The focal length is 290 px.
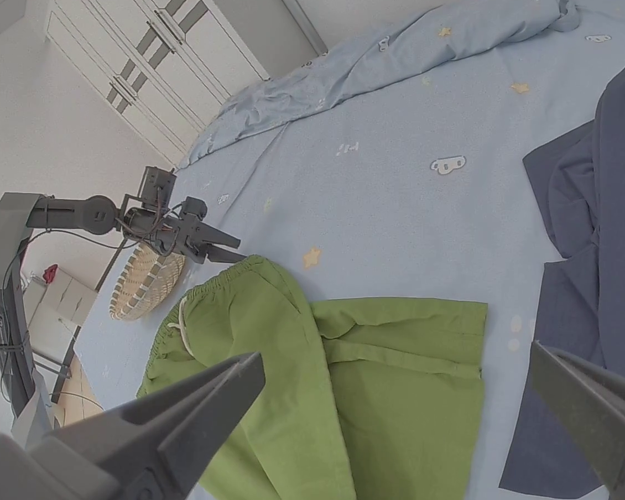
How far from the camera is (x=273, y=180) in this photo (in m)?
0.643

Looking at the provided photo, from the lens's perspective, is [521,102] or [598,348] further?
[521,102]

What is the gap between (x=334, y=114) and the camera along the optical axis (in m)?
0.667

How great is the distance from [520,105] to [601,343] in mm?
356

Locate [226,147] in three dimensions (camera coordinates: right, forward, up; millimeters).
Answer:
(-341, 1066, 377)

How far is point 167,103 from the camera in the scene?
177.7 centimetres

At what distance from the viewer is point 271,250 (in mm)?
496

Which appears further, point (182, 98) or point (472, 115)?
point (182, 98)

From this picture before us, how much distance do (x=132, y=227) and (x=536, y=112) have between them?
24.80 inches

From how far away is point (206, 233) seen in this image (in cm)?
45.4

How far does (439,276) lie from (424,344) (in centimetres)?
7.6

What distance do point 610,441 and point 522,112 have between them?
43.7 cm

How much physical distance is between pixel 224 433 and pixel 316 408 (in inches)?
8.61

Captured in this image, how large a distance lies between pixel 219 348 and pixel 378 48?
746 millimetres

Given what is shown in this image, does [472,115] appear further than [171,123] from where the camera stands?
No

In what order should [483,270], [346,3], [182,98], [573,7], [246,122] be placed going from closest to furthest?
[483,270], [573,7], [246,122], [346,3], [182,98]

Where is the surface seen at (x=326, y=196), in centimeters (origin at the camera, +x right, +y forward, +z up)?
(2.2, 48.4, 9.0)

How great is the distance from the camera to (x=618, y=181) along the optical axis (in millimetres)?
168

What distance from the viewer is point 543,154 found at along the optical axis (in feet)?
0.836

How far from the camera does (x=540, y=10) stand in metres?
0.329

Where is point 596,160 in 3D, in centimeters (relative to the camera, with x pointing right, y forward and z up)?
(29.1, 19.2, 8.8)

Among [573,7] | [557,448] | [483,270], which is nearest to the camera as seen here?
[557,448]

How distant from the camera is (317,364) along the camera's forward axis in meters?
0.292
